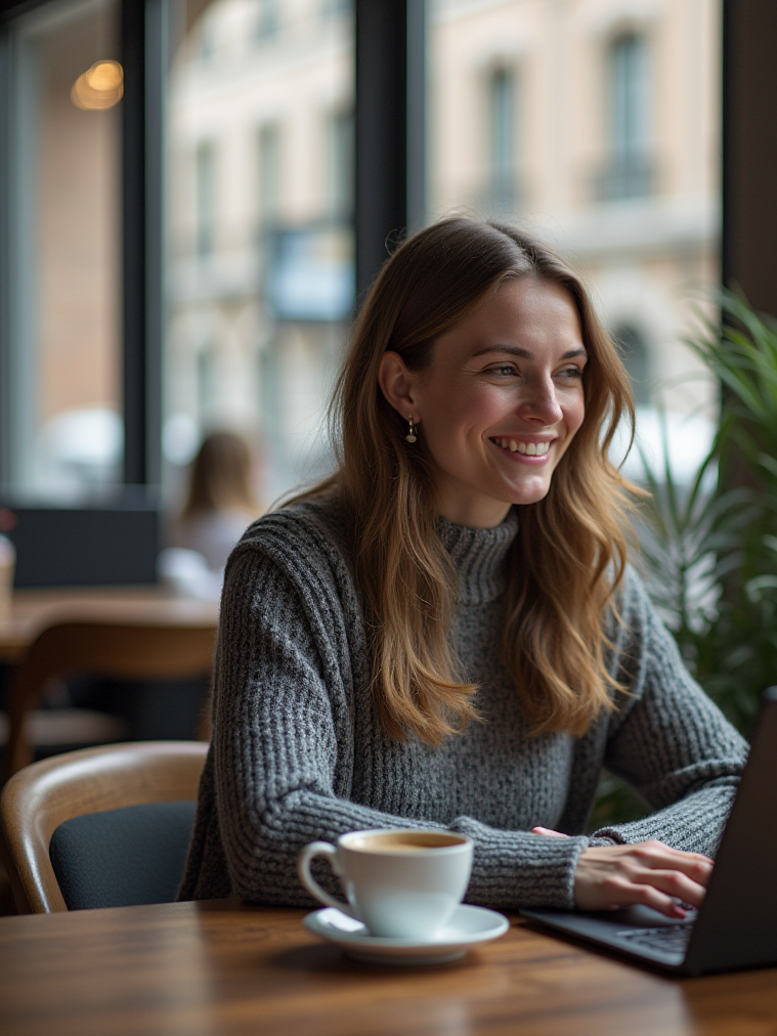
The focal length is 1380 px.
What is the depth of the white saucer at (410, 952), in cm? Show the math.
Opposite edges: (305, 927), (509, 923)
Physical span ≈ 14.6 cm
Apparent span = √((509 - 305)² + (927 - 923)²) = 204 px
Distance = focal length × physical span / apparent span = 1380 × 14.6 / 204 = 98.8 cm
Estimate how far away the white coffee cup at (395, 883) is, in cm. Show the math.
Opposite edges: (297, 873), (469, 879)
Physical span ≈ 12.2 cm
Apparent span = √((469 - 297)² + (879 - 873)²) = 172 px
Distance = focal length × physical span / apparent span = 1380 × 12.2 / 172 = 97.9 cm
